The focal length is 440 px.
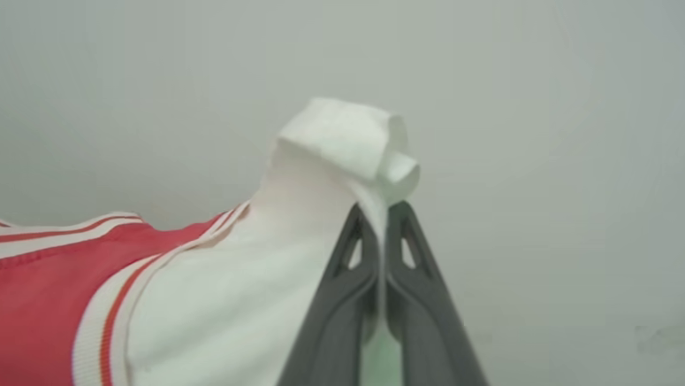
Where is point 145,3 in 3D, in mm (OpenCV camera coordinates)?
(-152, -146, 340)

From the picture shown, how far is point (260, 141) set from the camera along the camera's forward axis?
37.9 centimetres

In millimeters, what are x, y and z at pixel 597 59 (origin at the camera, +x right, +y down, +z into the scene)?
(204, -107, 325)

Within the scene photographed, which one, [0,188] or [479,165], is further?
[0,188]

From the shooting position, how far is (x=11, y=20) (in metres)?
0.357

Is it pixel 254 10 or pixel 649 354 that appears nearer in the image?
pixel 254 10

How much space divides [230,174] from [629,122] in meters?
0.348

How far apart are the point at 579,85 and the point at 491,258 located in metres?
0.173

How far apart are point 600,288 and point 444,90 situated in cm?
25.5

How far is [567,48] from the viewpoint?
0.325 metres

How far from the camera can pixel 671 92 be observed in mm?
328

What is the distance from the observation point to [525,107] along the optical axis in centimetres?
34.5

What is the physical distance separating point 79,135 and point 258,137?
0.159m

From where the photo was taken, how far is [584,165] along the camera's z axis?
0.359 metres

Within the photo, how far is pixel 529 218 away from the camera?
0.384 m

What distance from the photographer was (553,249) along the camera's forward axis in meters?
0.394

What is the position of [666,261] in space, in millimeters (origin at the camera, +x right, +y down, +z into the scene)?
(314, 67, 388)

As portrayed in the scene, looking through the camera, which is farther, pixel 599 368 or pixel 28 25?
pixel 599 368

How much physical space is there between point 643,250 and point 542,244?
99 millimetres

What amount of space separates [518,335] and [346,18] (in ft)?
1.161

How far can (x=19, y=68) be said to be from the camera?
373 mm
